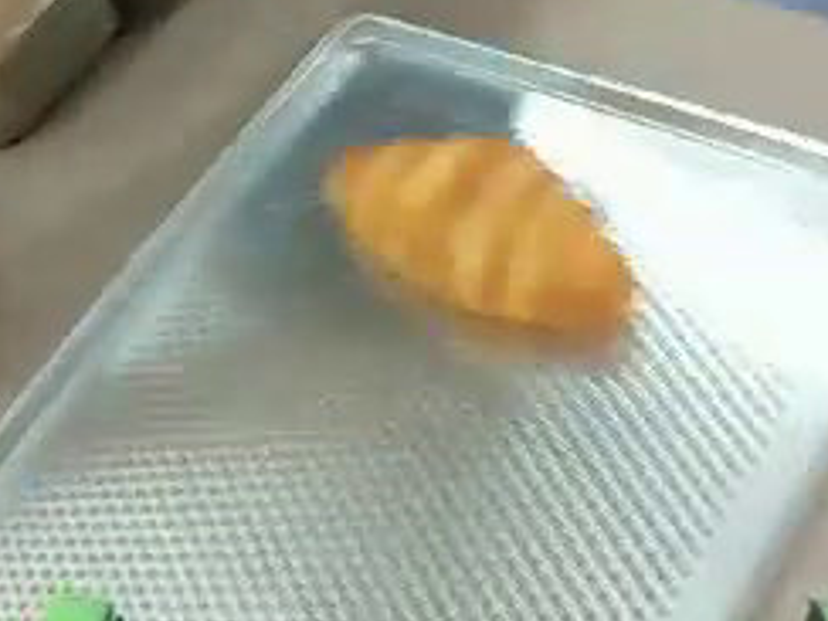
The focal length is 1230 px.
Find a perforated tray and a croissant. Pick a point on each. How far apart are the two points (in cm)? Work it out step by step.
Perforated tray: pixel (358, 598), depth ≈ 42.8 cm
Croissant: pixel (480, 225), depth ≈ 45.6 cm
Difference across the image ≈ 14.1 cm
Depth difference = 45.6 - 42.8 = 2.8 cm
Straight-line distance = √(difference across the image² + depth difference²) = √(14.1² + 2.8²) = 14.4 cm
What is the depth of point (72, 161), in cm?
60.4
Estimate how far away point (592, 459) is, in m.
0.438
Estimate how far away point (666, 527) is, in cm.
41.5
